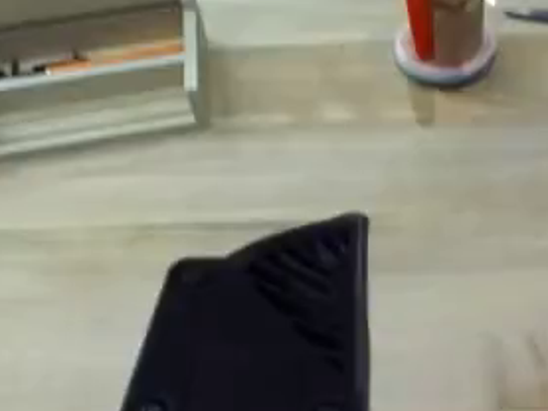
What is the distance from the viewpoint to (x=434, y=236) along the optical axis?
47.7cm

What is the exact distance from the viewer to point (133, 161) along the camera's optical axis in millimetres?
565

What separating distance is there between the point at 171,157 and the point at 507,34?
29.4cm

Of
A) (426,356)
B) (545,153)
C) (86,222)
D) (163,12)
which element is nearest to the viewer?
(426,356)

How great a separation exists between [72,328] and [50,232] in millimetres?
84

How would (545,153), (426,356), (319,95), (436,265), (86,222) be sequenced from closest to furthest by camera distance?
1. (426,356)
2. (436,265)
3. (545,153)
4. (86,222)
5. (319,95)

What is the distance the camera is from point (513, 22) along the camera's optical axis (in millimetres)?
590

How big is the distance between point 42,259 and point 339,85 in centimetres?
25.5

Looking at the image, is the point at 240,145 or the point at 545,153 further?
the point at 240,145

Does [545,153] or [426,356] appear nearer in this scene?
[426,356]

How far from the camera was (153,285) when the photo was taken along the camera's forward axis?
1.624 feet

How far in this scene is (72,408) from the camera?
0.45 metres

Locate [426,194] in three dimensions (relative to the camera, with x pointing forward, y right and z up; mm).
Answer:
(498, 107, 8)

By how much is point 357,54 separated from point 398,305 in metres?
0.24

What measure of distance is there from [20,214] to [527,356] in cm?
36.7

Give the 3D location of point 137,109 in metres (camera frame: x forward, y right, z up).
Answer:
(0.595, -0.108, 0.078)

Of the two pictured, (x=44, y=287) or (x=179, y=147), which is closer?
(x=44, y=287)

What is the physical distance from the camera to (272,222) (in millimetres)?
507

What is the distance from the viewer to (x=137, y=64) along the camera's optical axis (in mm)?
570

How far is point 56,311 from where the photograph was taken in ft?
1.63

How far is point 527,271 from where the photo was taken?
45.0cm

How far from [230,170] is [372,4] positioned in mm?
216

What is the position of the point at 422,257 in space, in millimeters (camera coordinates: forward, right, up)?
(470, 98, -35)
